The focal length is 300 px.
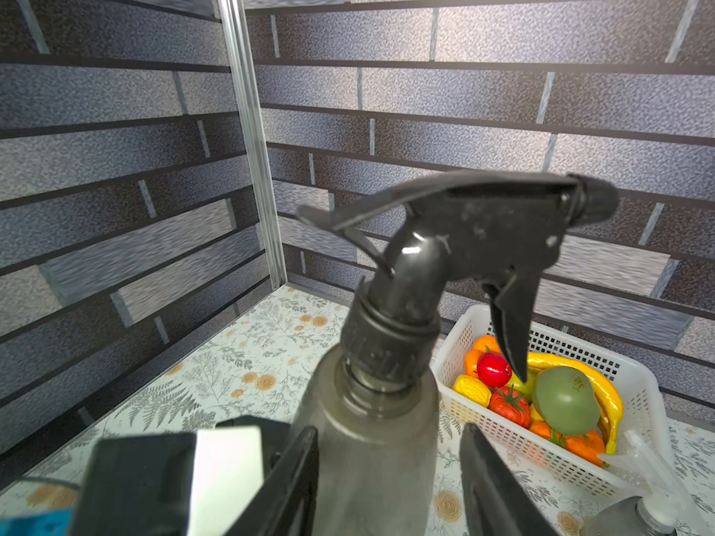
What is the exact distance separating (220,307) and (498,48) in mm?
835

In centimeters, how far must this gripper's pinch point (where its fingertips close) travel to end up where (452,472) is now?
49.1

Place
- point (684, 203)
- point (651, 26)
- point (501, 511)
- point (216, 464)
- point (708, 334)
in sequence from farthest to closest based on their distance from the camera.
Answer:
point (708, 334)
point (684, 203)
point (651, 26)
point (216, 464)
point (501, 511)

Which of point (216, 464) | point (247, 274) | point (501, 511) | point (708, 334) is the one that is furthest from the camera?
point (247, 274)

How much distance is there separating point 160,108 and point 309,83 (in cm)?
29.5

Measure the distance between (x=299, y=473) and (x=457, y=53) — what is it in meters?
0.64

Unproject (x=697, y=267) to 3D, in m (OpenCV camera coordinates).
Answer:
(0.587, -0.001, 0.460)

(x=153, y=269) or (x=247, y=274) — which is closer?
(x=153, y=269)

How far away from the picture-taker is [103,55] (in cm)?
53.3

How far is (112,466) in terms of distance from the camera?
0.09 metres

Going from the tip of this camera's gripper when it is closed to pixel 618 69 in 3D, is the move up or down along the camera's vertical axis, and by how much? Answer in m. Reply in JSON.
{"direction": "up", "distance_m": 0.336}

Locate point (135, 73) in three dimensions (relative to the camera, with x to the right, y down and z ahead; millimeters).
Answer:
(-386, -319, 573)

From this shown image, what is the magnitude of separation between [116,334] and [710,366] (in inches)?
45.45

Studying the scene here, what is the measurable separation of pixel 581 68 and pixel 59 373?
100.2cm

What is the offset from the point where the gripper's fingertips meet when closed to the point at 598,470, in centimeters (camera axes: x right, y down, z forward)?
(31.7, 20.5, 27.9)

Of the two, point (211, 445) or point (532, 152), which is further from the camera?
point (532, 152)

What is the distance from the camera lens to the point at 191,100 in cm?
66.4

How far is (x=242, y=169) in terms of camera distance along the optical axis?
80.9 centimetres

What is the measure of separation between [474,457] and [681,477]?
0.70 m

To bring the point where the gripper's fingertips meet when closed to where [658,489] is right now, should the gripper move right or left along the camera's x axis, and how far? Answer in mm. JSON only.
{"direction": "right", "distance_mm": 307}

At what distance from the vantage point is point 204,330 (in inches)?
32.44

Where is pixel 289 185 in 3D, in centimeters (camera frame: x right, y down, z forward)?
(-17.9, -20.8, 83.9)

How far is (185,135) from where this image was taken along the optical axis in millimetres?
668

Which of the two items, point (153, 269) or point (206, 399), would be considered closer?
point (206, 399)

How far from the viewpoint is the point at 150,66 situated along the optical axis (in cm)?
59.1

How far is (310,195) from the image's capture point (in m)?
0.82

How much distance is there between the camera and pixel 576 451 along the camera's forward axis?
44.0 cm
